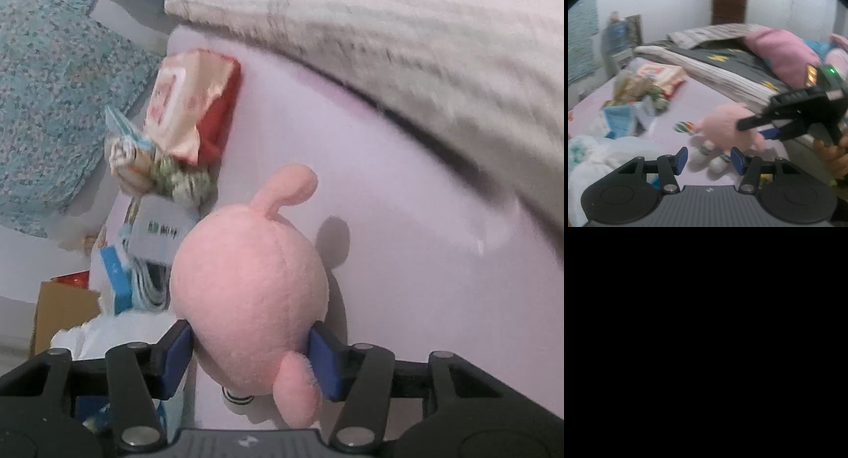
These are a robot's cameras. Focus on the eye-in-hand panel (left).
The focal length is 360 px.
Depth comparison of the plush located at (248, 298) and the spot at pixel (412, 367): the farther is the plush located at (248, 298).
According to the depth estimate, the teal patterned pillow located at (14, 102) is 1.30 m from the camera.
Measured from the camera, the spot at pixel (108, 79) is 1.52 m away.
